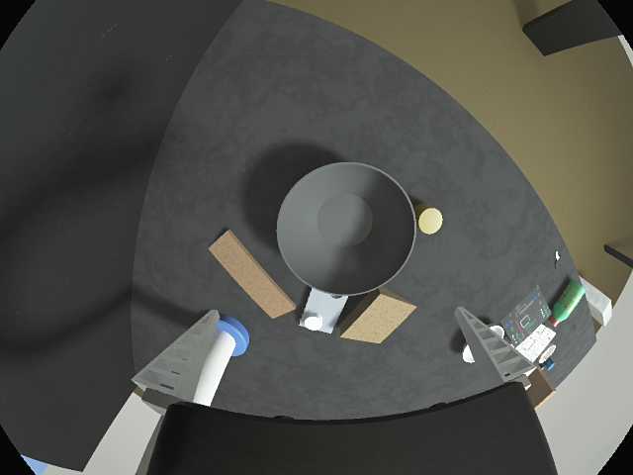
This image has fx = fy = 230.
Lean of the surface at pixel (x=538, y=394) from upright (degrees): 1°
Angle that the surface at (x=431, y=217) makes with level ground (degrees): 0°
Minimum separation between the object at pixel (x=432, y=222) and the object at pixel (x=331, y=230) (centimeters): 2.2 centimetres
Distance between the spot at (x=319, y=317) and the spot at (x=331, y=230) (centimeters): 13.0 centimetres
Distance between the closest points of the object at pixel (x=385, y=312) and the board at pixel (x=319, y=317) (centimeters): 0.9 centimetres
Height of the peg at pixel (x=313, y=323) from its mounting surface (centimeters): 1.0 centimetres
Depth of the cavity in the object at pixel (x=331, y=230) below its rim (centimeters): 5.4 centimetres
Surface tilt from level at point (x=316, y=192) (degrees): 43°
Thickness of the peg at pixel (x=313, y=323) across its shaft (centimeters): 2.6 centimetres
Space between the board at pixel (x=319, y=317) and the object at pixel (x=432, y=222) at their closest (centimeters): 11.7 centimetres
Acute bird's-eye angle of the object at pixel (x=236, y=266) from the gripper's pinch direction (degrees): 53°
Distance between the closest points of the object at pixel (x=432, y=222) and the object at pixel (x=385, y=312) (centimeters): 9.5 centimetres
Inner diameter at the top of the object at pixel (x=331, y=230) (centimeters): 14.0 centimetres
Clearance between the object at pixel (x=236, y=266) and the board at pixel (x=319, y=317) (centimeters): 1.2 centimetres
